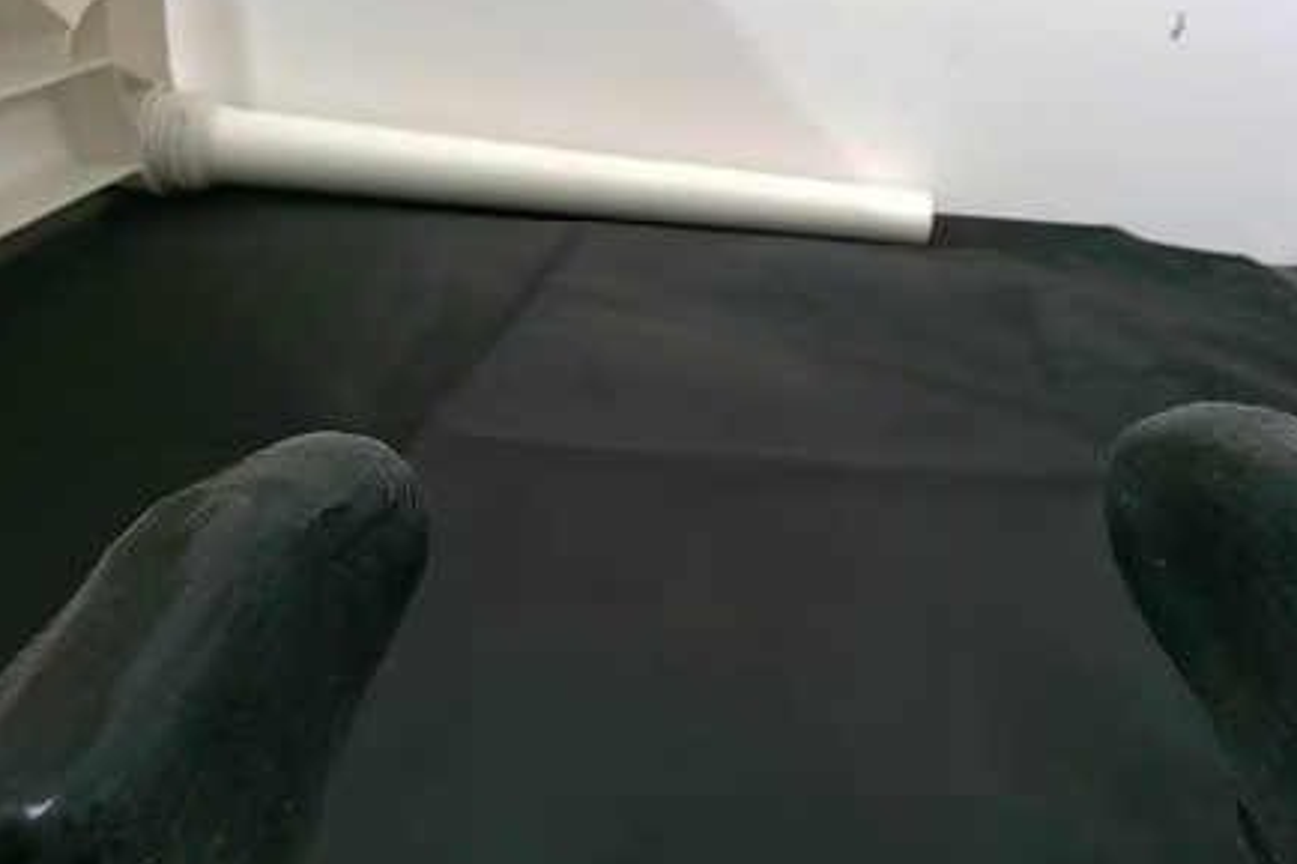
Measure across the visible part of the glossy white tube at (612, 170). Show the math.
True span: about 38.7 cm
Endpoints: (142, 136), (926, 194)
Span in pixels = sqrt((926 - 142)^2 + (194 - 136)^2) = 786 px
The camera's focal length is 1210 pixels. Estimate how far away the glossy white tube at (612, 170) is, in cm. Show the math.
Distance from the camera = focal length * true span / span in pixels = 1210 * 38.7 / 786 = 59.6 cm
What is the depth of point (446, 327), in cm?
44.7
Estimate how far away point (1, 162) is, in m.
0.478
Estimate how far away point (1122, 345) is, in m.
0.466
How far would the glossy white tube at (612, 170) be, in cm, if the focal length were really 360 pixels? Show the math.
Distance from the camera = focal length * true span / span in pixels = 360 * 38.7 / 786 = 17.7 cm
